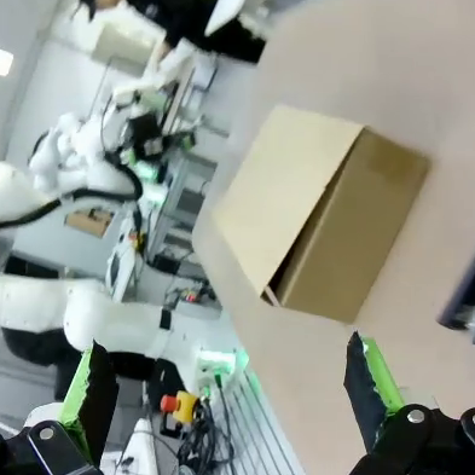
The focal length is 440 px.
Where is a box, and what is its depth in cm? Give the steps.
Pixel: (311, 212)
Endpoints: (267, 298), (356, 123)
Span in the image = sqrt((356 - 267)**2 + (298 - 123)**2) = 196 px
Physical span ~ 18.4 cm
Depth = focal length * physical span / span in the image = 440 * 18.4 / 196 = 41.3 cm
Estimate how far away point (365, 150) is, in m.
0.382
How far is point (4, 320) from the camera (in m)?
0.931
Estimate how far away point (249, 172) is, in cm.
57.9
